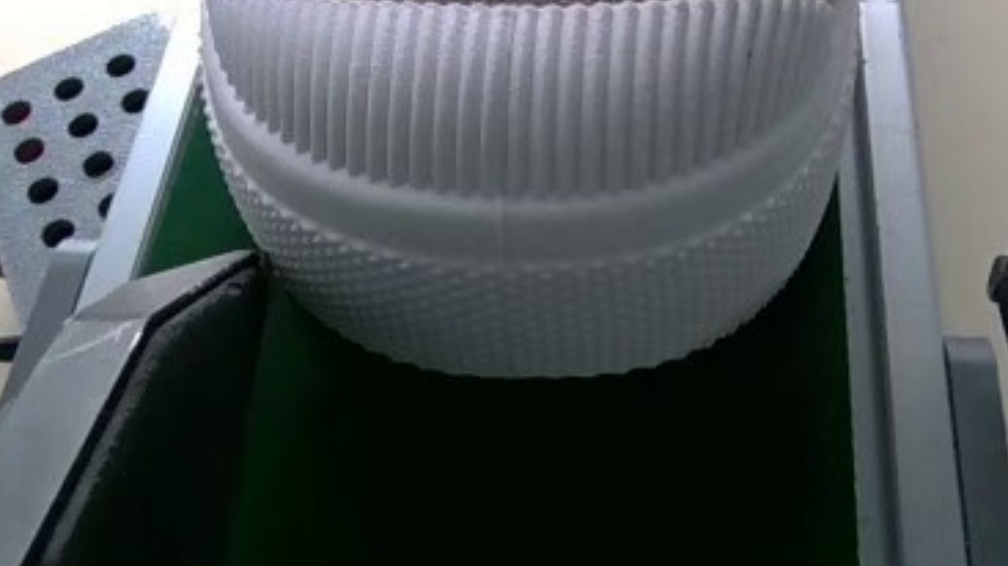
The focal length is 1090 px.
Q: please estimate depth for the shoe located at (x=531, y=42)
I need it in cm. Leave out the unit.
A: 7.8
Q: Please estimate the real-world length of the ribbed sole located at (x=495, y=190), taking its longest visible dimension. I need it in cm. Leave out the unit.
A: 5.1
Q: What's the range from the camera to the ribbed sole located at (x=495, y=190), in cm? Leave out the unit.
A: 8.0
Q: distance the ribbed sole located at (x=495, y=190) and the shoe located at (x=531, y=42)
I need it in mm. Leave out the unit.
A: 11
